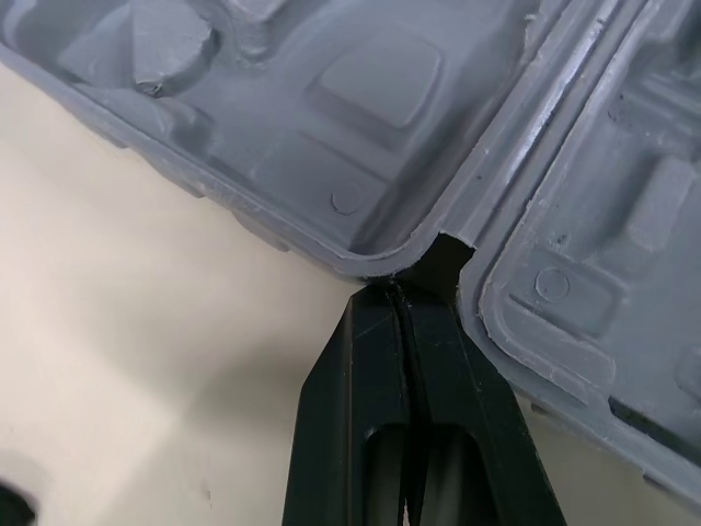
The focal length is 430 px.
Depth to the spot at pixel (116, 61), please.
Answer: 0.109 meters
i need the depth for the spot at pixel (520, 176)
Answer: 0.092 meters
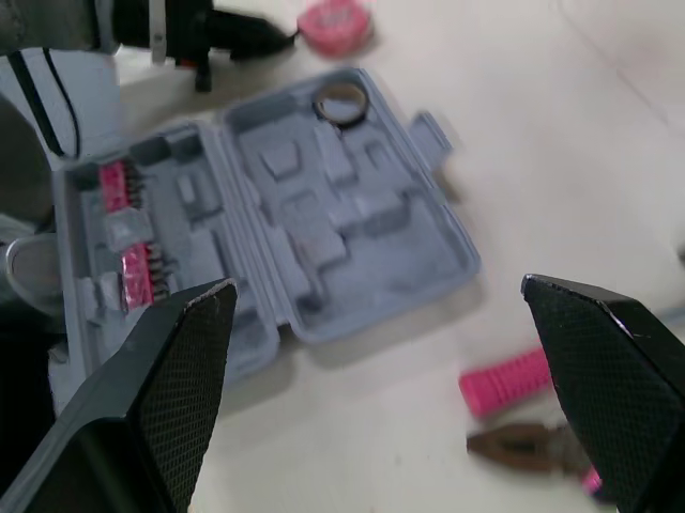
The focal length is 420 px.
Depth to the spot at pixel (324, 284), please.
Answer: 0.263 meters
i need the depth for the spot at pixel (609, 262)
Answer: 0.259 meters
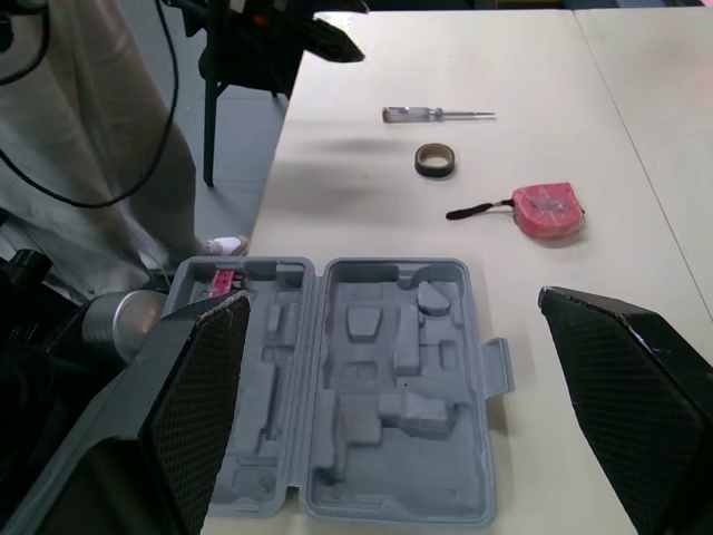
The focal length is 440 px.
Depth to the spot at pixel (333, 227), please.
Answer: 0.420 meters
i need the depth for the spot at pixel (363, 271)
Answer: 0.372 meters
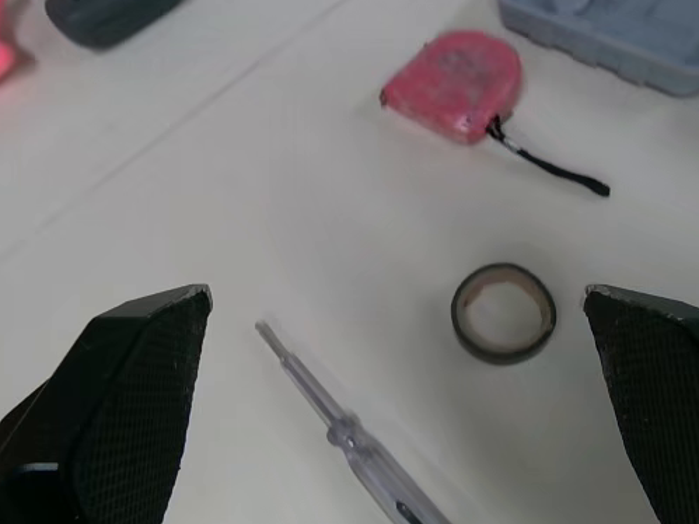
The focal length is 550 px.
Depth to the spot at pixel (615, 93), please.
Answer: 0.270 meters
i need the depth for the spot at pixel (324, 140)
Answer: 0.300 meters
